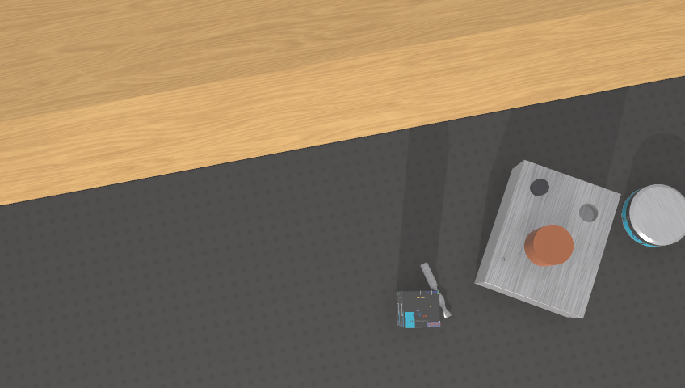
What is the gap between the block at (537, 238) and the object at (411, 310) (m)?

Approx. 0.07 m

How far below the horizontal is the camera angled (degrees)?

Approx. 81°

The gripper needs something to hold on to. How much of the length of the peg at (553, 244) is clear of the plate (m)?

Approx. 0.04 m

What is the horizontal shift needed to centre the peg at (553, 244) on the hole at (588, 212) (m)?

Approx. 0.08 m

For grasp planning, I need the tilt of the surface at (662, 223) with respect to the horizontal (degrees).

Approx. 0°

